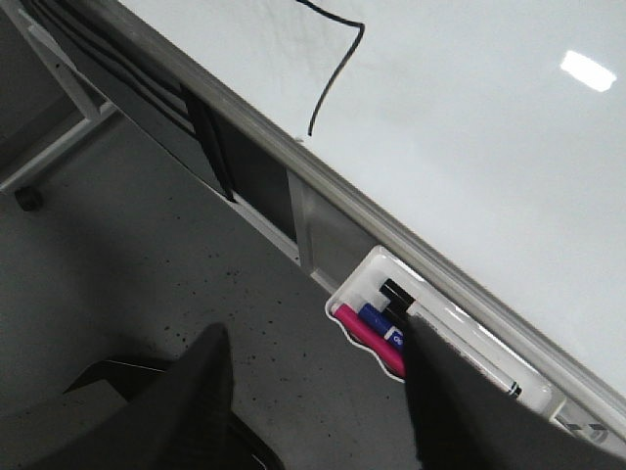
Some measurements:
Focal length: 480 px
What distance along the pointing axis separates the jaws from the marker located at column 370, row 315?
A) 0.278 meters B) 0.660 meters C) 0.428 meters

A

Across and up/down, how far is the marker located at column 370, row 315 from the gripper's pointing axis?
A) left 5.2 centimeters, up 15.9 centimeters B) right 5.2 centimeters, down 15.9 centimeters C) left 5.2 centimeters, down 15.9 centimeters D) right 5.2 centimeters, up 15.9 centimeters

B

